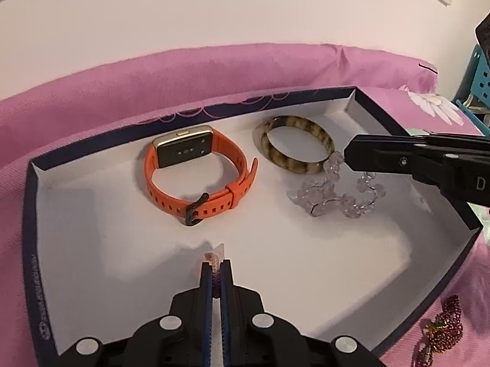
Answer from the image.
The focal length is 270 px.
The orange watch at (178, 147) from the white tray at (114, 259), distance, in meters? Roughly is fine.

Straight line: 0.08 m.

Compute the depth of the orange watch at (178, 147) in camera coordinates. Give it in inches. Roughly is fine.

Close to 7 in.

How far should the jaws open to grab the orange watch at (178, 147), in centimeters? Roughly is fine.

7 cm wide.

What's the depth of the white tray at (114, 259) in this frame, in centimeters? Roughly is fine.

Roughly 14 cm from the viewpoint.

